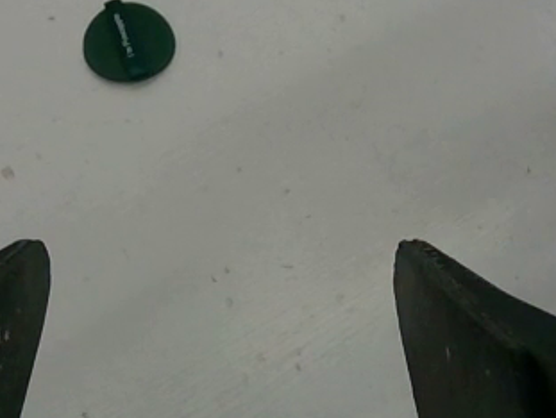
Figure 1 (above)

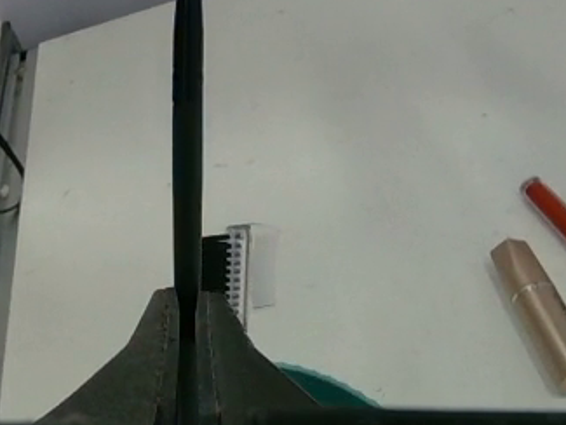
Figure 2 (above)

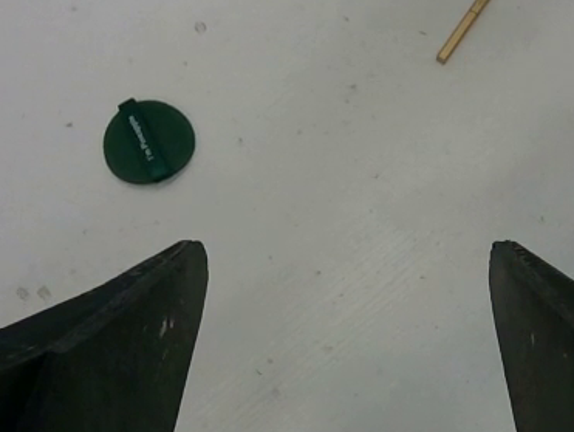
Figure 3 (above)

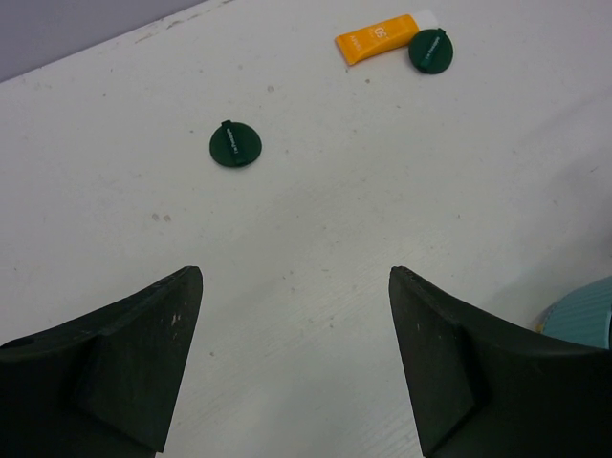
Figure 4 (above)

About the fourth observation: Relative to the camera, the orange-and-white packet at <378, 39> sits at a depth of 41.8 cm.
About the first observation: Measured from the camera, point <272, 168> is 37.0 cm away.
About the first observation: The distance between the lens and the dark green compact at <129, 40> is 38.2 cm.
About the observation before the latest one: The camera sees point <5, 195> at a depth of 36.4 cm.
